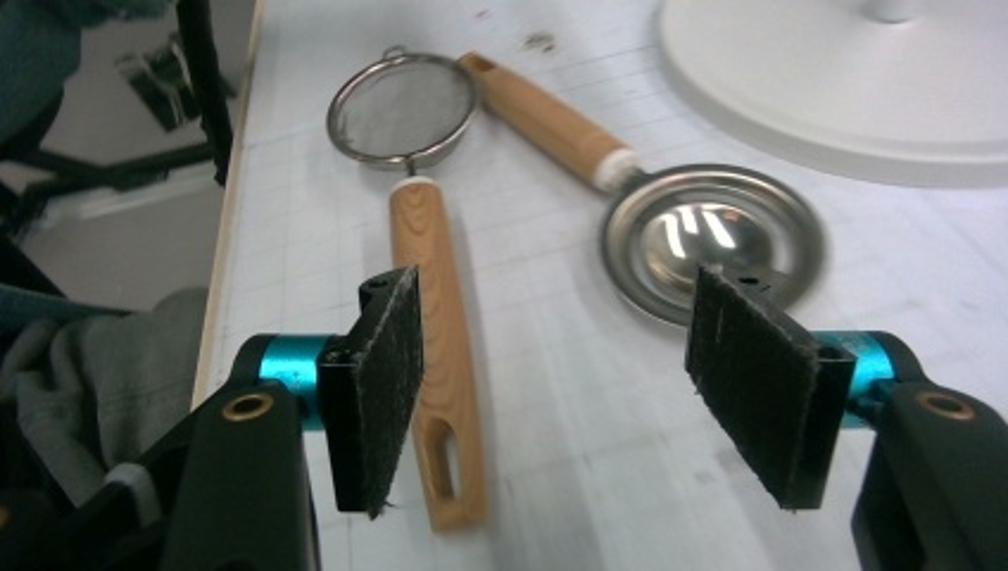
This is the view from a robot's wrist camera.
Prompt: Can I get the width of the ladle handle @ (578,143)? (in mm)
Response: roughly 20 mm

Prompt: Which of the ladle handle @ (578,143) and the wooden handle @ (445,417) is the camera farther from?
Response: the ladle handle

Prompt: Any idea how far the ladle handle @ (578,143) is from the wooden handle @ (445,417)? (in mm)
Response: roughly 119 mm

